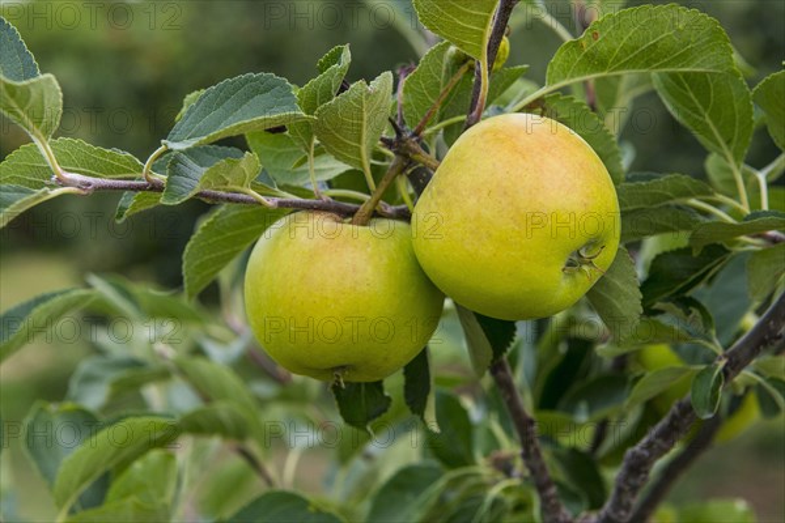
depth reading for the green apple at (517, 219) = 48.6cm
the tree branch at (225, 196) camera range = 51.8cm
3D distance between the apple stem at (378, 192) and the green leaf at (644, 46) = 11.4cm
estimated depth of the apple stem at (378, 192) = 53.6cm
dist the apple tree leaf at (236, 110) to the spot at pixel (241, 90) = 0.7cm
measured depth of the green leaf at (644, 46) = 53.3cm
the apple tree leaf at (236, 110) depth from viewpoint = 49.7cm
